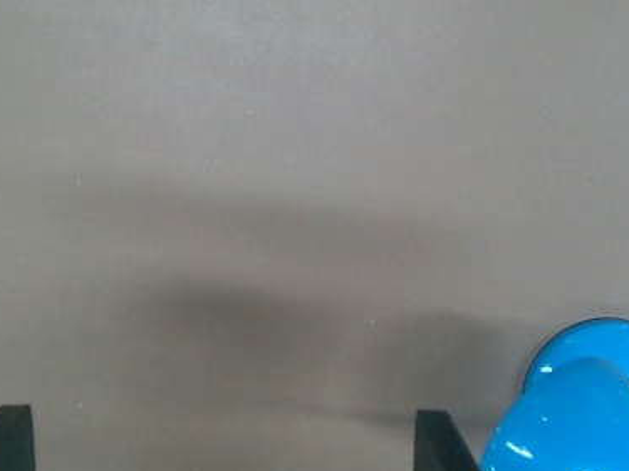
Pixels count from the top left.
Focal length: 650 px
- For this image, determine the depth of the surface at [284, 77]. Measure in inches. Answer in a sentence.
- In camera coordinates, the surface at [284, 77] has a depth of 19.9 inches.
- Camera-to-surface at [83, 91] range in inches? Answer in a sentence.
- The camera is separated from the surface at [83, 91] by 19.4 inches.
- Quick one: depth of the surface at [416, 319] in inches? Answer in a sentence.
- The camera depth at the surface at [416, 319] is 22.1 inches.
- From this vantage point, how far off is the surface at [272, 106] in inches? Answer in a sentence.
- The surface at [272, 106] is at a depth of 20.1 inches.
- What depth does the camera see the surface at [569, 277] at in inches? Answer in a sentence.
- The surface at [569, 277] appears at a camera distance of 22.3 inches.
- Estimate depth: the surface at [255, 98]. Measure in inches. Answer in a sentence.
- From where the picture was taken, the surface at [255, 98] is about 20.0 inches away.
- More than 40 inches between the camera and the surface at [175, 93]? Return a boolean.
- false
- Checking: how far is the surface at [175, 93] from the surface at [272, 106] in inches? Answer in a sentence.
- The surface at [175, 93] and the surface at [272, 106] are 3.1 inches apart.
